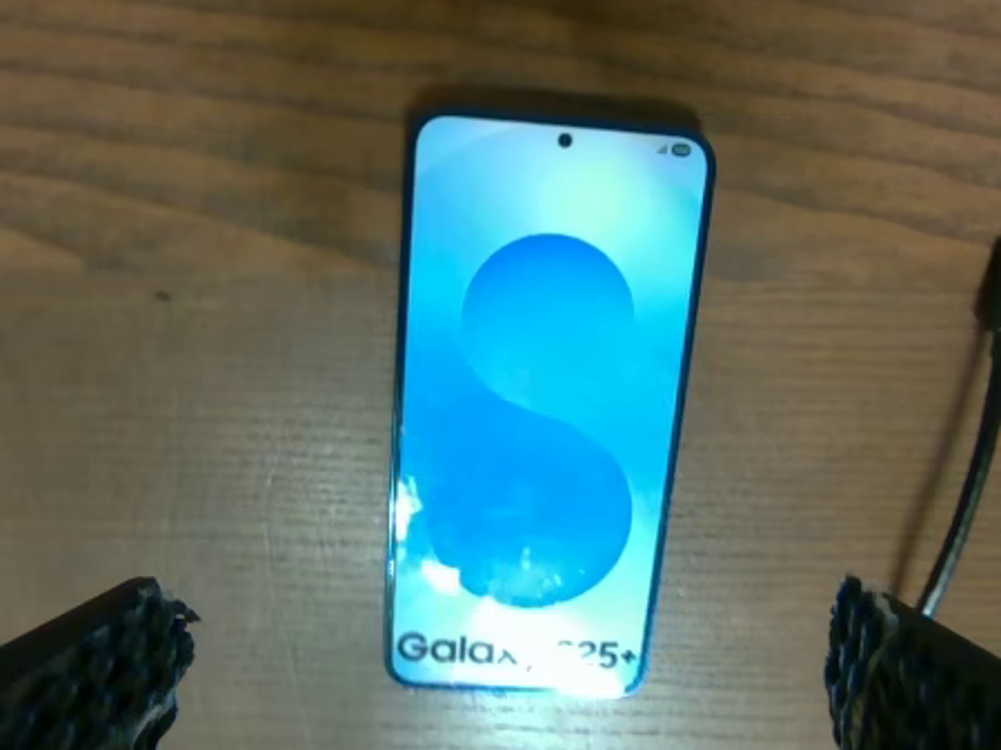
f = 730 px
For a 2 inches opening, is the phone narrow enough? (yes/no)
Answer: No.
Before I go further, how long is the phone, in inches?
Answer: 6.1 inches.
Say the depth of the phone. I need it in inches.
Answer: 6.9 inches.
